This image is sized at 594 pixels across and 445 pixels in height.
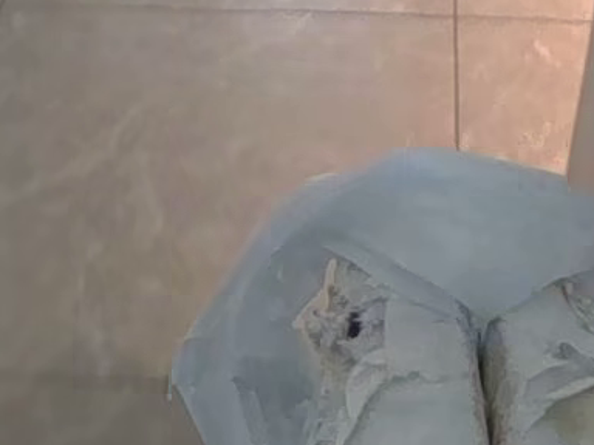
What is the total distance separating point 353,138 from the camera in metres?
1.198

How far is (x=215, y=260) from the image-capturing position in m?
1.059

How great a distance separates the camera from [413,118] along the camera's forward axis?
1.219 m

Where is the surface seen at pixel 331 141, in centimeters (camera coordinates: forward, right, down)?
(119.6, 4.2, -9.5)

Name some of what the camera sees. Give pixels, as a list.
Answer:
- trash bag (432, 234)

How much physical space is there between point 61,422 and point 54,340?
10.0 cm

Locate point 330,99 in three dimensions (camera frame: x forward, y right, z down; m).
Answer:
(1.253, 0.042, -0.151)

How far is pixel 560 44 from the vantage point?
52.02 inches

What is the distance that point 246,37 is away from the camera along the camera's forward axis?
1.363m

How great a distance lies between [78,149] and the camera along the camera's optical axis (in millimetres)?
1208

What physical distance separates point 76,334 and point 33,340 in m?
0.042

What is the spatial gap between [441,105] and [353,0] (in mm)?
263

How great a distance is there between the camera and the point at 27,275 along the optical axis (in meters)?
1.063

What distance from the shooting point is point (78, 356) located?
979 millimetres
